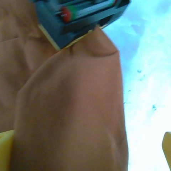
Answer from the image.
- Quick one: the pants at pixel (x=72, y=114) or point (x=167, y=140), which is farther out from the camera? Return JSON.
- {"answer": "pants at pixel (x=72, y=114)"}
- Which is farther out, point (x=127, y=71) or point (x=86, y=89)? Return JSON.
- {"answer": "point (x=127, y=71)"}
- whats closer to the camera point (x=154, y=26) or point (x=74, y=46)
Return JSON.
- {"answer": "point (x=74, y=46)"}
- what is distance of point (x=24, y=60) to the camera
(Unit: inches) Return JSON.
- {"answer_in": 7.8}
